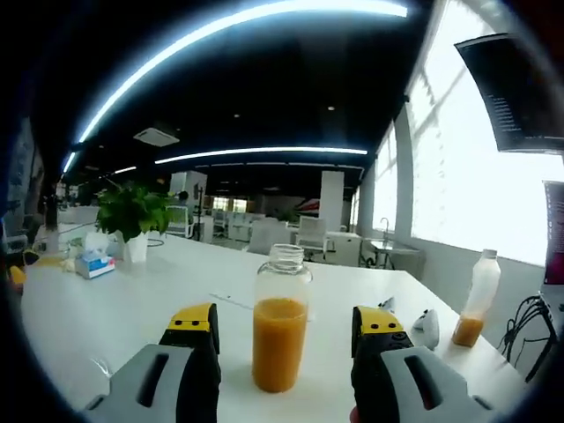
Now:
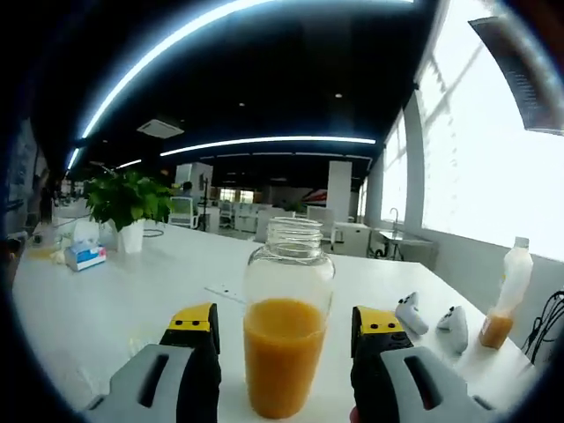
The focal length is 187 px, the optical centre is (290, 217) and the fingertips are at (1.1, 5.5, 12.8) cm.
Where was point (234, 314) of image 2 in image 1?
[236, 319]
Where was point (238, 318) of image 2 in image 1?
[242, 322]
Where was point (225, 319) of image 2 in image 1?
[225, 323]
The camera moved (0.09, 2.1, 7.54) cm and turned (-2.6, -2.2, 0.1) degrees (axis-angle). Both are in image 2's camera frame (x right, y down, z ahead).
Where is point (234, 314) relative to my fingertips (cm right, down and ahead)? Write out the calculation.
Match in image 1: (236, 319)
Lens distortion: too large to triangulate
Depth ≈ 32.3 cm
Right of the camera ≈ -11.0 cm
Down from the camera ≈ 19.0 cm
Offset = (right, down, depth) - fingertips = (-11.0, 19.0, 32.3) - (1.1, 5.5, 12.8) = (-12.1, 13.5, 19.5) cm
Between the fingers? no
